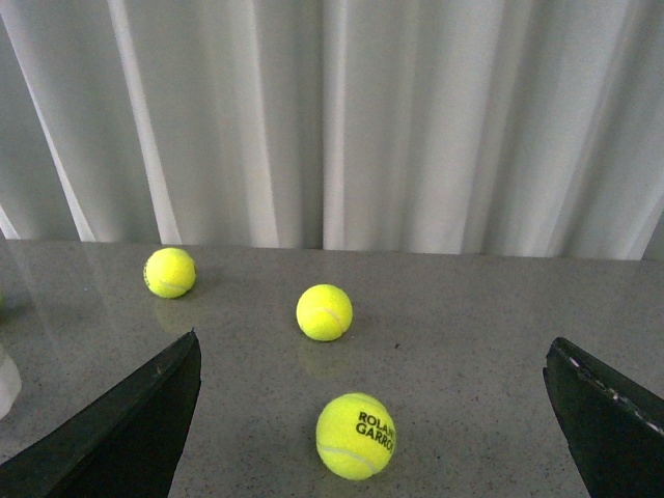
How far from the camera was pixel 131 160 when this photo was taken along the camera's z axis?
0.67 m

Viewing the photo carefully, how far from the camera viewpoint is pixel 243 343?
50.1 centimetres

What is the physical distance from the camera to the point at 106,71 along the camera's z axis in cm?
58.9

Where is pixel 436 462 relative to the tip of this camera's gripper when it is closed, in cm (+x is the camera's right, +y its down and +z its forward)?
(8.6, 16.5, 26.9)

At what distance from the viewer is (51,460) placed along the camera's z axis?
0.06m

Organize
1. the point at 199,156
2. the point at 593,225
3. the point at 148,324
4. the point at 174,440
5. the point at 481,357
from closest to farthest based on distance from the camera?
the point at 174,440
the point at 481,357
the point at 148,324
the point at 199,156
the point at 593,225

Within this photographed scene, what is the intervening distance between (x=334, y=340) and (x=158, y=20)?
0.47 metres

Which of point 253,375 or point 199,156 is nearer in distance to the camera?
point 253,375

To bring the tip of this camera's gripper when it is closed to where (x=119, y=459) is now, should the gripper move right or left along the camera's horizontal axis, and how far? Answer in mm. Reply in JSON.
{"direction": "left", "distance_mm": 44}

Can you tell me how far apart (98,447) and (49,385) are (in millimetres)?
476

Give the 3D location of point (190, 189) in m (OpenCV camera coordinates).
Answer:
(-0.231, -0.105, 0.669)

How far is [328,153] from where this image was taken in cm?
61.8

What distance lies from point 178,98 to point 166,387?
60.0 cm

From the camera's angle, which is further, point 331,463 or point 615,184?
point 615,184

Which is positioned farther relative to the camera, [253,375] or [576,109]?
[576,109]

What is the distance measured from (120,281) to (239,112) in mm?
307

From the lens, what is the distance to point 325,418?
347 millimetres

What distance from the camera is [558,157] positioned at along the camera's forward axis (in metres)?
0.61

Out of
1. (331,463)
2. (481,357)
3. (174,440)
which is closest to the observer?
(174,440)

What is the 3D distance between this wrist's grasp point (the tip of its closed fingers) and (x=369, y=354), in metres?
0.40

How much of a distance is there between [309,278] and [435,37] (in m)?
0.38

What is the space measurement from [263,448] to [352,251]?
1.274ft

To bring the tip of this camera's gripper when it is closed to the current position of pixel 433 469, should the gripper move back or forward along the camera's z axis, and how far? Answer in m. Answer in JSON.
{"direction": "forward", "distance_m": 0.263}

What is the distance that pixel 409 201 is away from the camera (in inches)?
27.09

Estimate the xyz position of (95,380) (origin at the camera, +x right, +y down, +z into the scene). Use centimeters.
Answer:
(-25.8, 13.8, 44.7)

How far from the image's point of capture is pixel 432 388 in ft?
1.46

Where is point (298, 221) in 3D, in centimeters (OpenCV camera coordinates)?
(-5.8, -5.5, 69.9)
